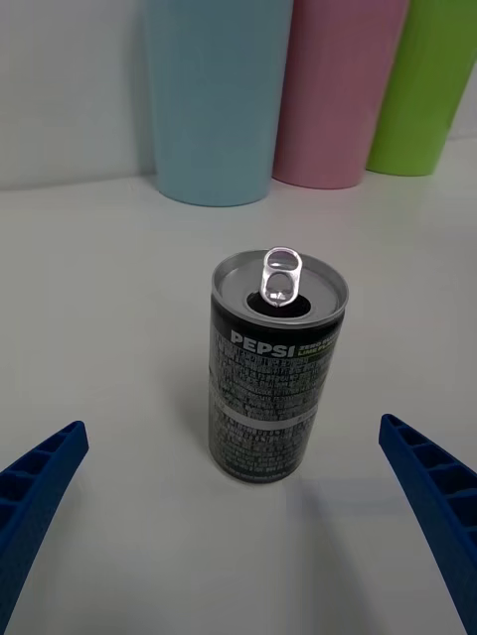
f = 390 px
I want to know how far the point at (x=151, y=87) is from the camera. Measure in cm. A rough figure will do. Answer: roughly 43 cm
Distance of the point at (x=87, y=51) from the lens? Measure in cm. A rough figure will do. Answer: roughly 44 cm
Depth of the point at (x=321, y=73) from the viewer? Measure in cm. A rough figure will do. Answer: roughly 46 cm
So is the point at (x=438, y=241) further from the camera than 59 cm, would you say? Yes or no? Answer: no
Distance, the point at (x=193, y=272) to the point at (x=38, y=96)? Measure in cm. A rough figure will do. Answer: roughly 30 cm
The point at (x=38, y=96) or the point at (x=193, y=272): which one is nearer the camera? Answer: the point at (x=193, y=272)
Please report the distance between the lens and the point at (x=361, y=337). Measure in cm. A rough figure will do. Answer: roughly 28 cm
Can you estimate how far the point at (x=87, y=51) is from the point at (x=321, y=73)? Measure in cm. A rough figure will do. Answer: roughly 27 cm
